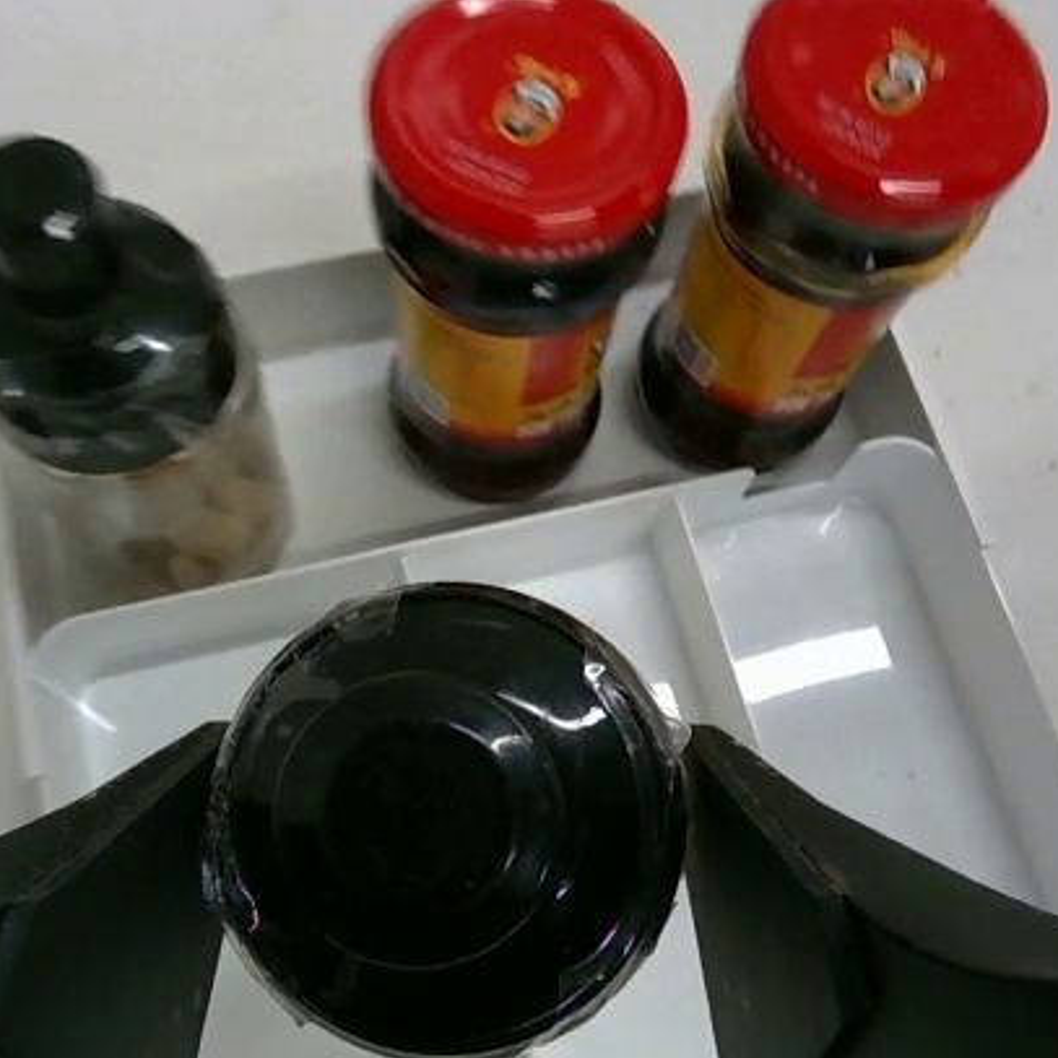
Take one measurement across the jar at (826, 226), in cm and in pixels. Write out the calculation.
Real span: about 5.7 cm
Opposite edges: (708, 183), (945, 270)
Apparent span = sqrt((945 - 708)^2 + (270 - 183)^2) = 252 px
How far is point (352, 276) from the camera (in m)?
0.31
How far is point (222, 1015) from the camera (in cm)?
27.3
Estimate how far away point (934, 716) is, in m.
0.31
